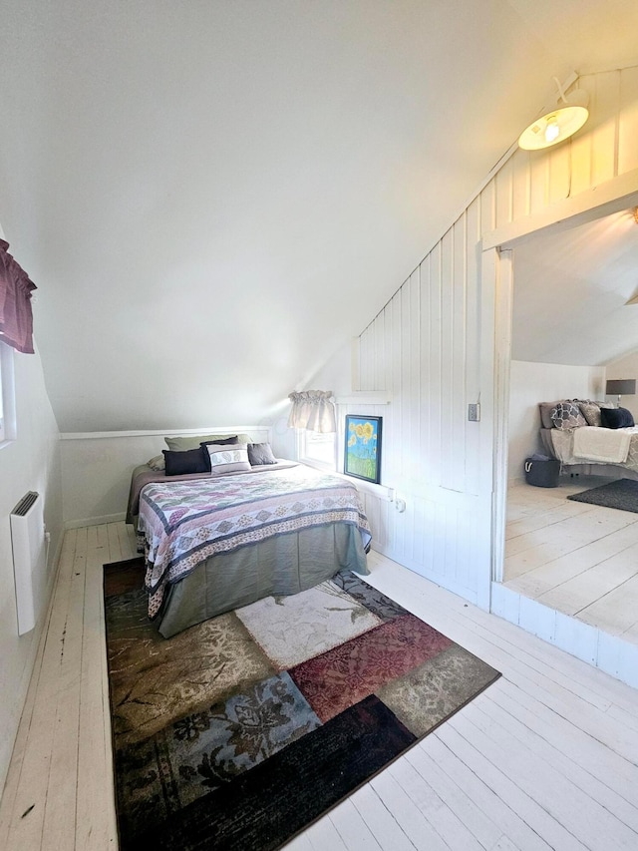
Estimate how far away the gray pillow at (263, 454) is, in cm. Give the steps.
Edge pixels: (249, 460), (277, 460)
Real size ≈ 31.2 cm
Size in pixels = 277 − 249 = 28 px
Focal length ≈ 360 px
Distance = focal length × real size ÷ size in pixels = 360 × 31.2 ÷ 28 = 401.1 cm
